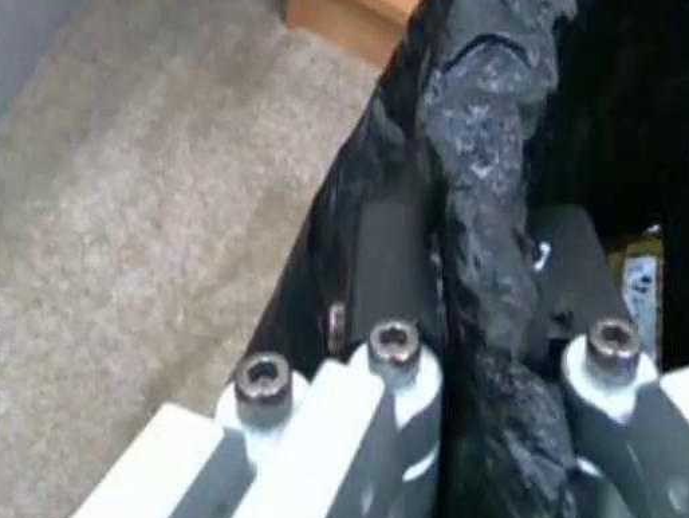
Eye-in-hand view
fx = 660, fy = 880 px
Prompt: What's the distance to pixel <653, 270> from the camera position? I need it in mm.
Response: 244 millimetres.

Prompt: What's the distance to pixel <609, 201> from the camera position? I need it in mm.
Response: 230 millimetres.

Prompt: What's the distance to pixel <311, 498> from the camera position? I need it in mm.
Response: 72 millimetres.

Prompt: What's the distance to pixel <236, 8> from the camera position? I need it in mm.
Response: 744 millimetres.

